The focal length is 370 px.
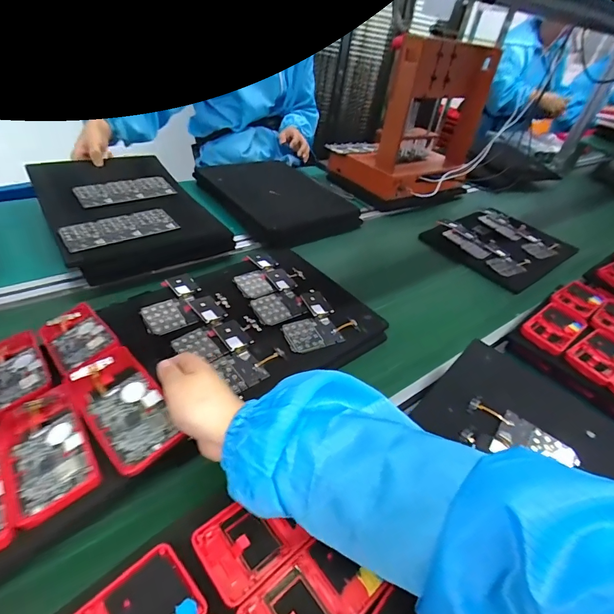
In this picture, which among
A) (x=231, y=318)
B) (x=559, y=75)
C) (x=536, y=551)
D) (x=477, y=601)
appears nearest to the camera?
(x=536, y=551)

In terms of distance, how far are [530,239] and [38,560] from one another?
1046 millimetres

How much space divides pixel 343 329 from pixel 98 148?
64.7 cm

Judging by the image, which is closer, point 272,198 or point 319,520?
point 319,520

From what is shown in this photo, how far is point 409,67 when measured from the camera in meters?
0.816

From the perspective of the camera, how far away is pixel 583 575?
0.647 ft

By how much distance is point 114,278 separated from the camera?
0.585 m

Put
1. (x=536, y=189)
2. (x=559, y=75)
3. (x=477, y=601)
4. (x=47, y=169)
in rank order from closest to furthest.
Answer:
(x=477, y=601) < (x=47, y=169) < (x=536, y=189) < (x=559, y=75)

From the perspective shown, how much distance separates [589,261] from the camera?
78.6 cm

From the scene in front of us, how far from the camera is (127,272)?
1.949 feet

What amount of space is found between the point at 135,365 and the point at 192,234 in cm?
33.1

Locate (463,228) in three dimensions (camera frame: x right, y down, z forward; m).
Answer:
(0.385, -0.193, 0.918)

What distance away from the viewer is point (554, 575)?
20.5 cm

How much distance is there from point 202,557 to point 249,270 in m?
0.422

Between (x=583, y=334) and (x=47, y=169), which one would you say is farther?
(x=47, y=169)

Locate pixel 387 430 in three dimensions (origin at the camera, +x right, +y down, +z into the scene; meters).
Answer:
(0.062, 0.095, 0.286)

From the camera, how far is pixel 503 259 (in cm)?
81.9

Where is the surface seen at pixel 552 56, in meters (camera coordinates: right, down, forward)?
(1.004, -1.026, 1.528)

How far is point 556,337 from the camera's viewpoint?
0.592 m

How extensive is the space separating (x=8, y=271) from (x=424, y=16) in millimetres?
1547

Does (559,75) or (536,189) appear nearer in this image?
(536,189)

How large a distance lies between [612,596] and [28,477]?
402 millimetres

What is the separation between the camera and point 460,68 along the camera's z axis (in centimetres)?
89.8
